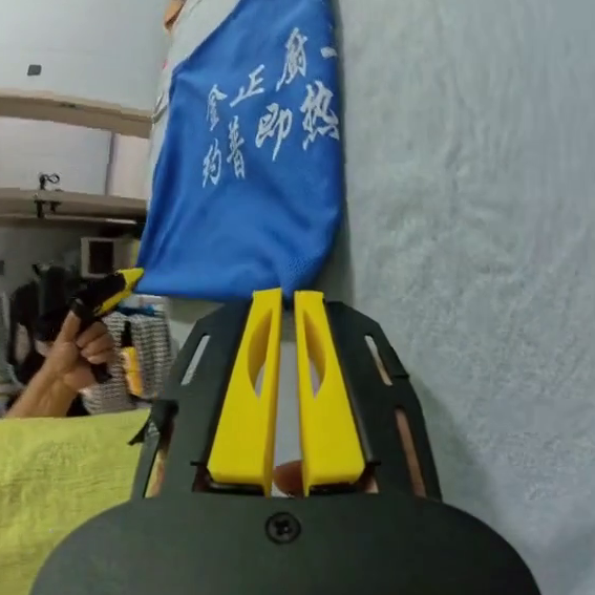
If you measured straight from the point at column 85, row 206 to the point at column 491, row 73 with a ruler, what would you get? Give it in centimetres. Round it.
192cm.
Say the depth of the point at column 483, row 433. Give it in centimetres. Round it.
16cm.
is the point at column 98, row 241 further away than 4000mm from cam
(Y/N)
N.
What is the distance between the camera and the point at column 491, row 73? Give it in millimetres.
147mm.
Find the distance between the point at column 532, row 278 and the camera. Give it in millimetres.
147mm.
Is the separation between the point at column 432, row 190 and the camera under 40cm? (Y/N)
Y.
